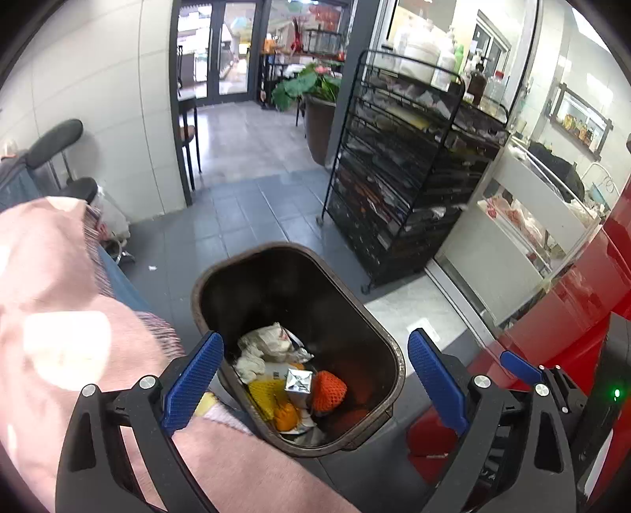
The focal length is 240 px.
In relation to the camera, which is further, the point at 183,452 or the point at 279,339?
the point at 279,339

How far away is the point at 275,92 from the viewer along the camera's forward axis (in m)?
1.57

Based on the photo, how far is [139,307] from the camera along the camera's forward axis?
357 mm

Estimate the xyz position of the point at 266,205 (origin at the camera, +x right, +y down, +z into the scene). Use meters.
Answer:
(-0.284, -0.327, 1.295)

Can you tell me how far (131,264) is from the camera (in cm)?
90.1

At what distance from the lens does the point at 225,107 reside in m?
3.10

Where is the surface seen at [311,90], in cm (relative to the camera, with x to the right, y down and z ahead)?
(-4.7, -139.8, 157.8)

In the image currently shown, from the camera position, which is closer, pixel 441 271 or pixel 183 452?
pixel 183 452

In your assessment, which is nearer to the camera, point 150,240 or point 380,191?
point 380,191

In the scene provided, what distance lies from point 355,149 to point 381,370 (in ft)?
2.77

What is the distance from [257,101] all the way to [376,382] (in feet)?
14.35

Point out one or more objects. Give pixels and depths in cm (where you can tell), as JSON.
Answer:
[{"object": "orange foam net", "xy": [329, 388]}, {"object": "silver carton", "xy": [298, 385], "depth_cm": 38.5}, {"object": "black wire rack", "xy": [414, 166]}, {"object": "yellow foam net", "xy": [264, 392]}, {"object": "pink cloth", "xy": [59, 315]}, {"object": "dark brown trash bin", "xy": [367, 319], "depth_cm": 33.0}]

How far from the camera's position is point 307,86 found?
4.705 feet

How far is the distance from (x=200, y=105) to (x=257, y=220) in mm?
3485

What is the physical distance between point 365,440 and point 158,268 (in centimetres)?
105.3

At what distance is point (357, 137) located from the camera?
848mm

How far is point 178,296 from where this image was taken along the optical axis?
85.9cm

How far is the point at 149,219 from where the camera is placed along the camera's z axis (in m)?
1.10
